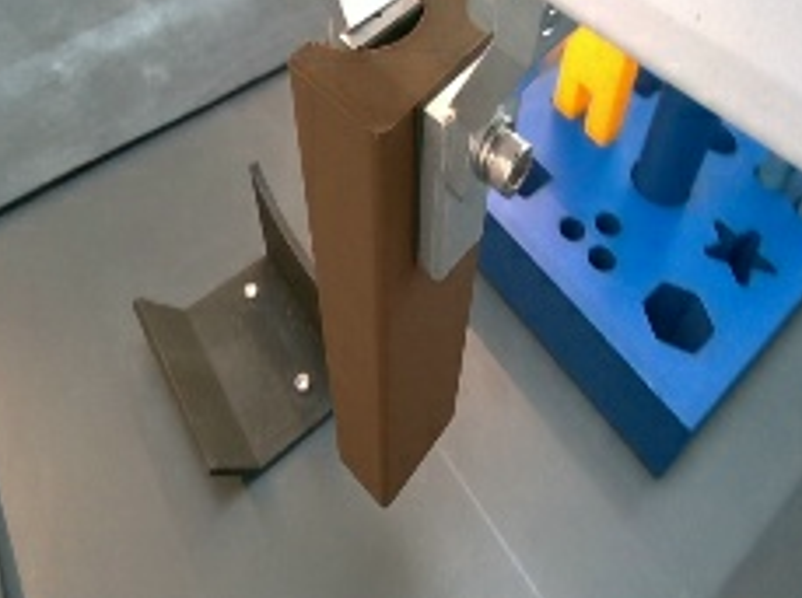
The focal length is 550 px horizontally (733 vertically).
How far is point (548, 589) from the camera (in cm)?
31.7
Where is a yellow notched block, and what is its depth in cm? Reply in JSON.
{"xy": [597, 78], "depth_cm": 40.4}
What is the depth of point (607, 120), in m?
0.411
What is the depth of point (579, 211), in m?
0.389
